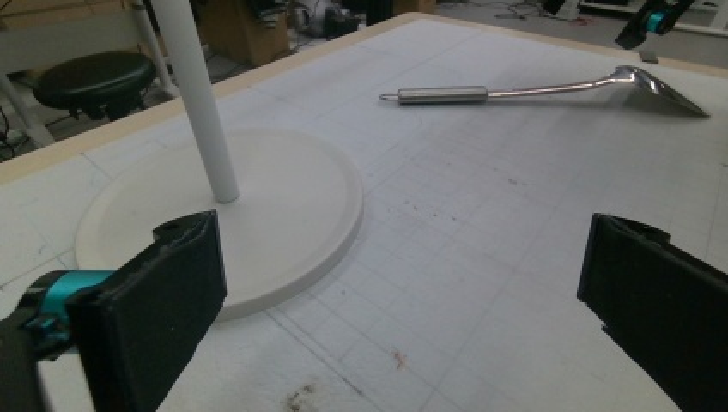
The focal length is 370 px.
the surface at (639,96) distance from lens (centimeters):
43.8
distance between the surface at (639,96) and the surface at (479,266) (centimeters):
35.7
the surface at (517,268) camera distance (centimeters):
24.6
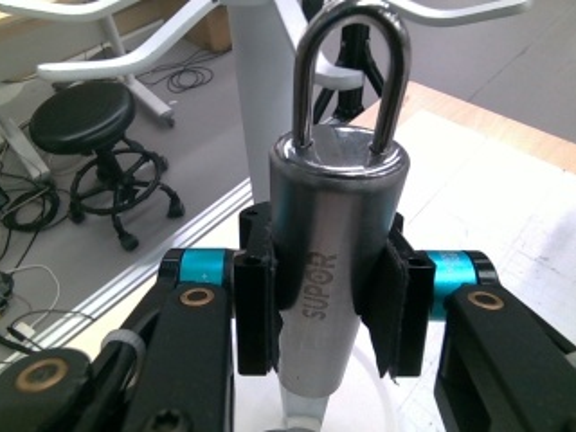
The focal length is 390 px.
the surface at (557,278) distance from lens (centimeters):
49.8
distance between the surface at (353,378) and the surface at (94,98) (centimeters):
111.4
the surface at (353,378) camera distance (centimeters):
41.8
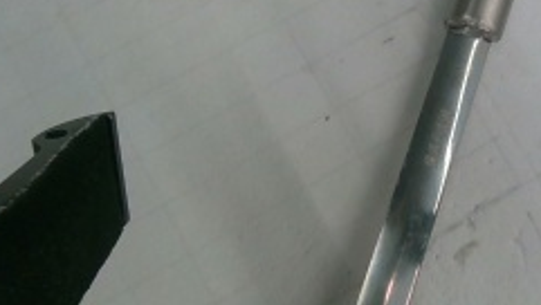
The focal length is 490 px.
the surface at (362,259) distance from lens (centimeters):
17.8
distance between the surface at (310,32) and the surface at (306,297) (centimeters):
9.6
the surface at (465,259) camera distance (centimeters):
17.8
